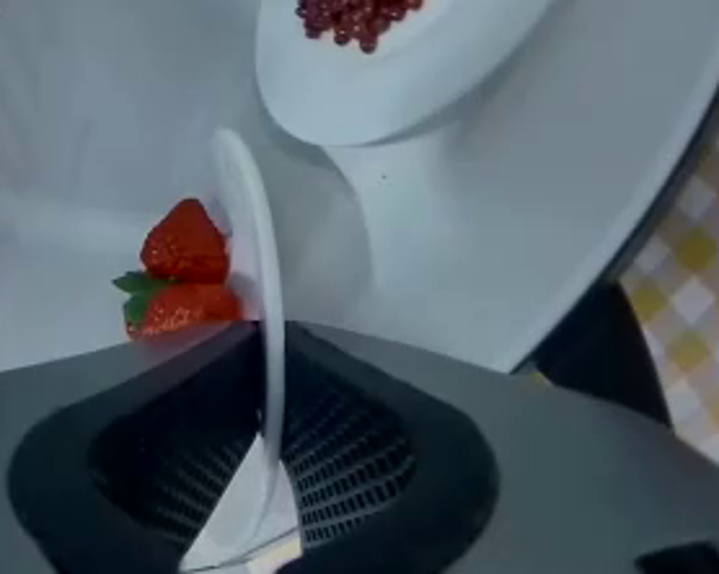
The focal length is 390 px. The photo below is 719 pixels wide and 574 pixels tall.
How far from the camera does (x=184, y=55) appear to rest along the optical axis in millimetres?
175

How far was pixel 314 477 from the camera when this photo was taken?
0.115 m

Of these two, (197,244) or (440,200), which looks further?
(197,244)

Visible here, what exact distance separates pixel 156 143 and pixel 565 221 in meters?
0.221

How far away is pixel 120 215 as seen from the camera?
9.26 inches

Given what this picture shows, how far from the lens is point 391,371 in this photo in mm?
96

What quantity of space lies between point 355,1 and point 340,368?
117mm

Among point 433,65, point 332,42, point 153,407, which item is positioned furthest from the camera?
point 332,42

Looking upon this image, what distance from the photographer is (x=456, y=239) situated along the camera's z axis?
0.104 metres

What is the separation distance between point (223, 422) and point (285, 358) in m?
0.025

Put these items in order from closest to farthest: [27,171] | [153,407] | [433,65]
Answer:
[153,407] < [433,65] < [27,171]

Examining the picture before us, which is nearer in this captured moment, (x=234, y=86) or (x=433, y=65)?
(x=433, y=65)

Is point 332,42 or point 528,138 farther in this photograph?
point 332,42

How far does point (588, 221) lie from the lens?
0.274 feet

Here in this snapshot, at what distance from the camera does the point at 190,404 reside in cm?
8.6

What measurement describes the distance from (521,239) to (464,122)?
0.106ft

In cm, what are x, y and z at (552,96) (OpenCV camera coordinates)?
(4.6, -4.0, 8.1)

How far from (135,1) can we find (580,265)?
0.220m

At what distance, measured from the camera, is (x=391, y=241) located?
0.116m

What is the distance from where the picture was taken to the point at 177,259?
131mm

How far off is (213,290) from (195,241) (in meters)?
0.020

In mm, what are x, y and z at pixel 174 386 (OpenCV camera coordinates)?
(-37, 23, 79)

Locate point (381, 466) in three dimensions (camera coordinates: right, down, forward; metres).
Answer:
(0.006, 0.039, 0.088)
